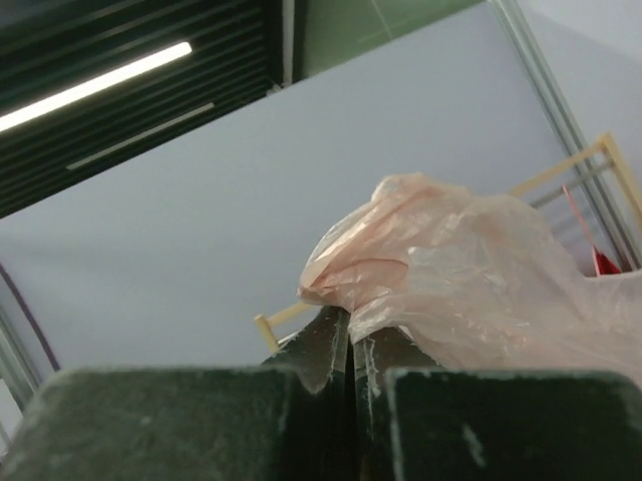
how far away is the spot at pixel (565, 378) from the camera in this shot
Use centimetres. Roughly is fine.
3

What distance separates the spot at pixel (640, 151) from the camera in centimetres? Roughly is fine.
65

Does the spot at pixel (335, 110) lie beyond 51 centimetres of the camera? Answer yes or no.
yes

